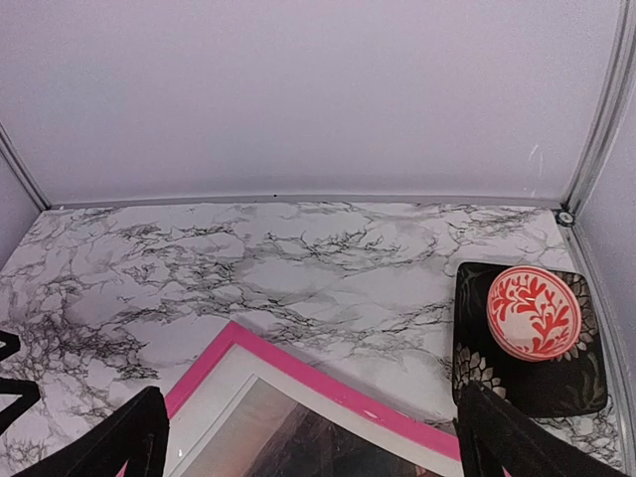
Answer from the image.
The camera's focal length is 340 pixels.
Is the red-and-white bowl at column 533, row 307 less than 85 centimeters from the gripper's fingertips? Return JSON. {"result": true}
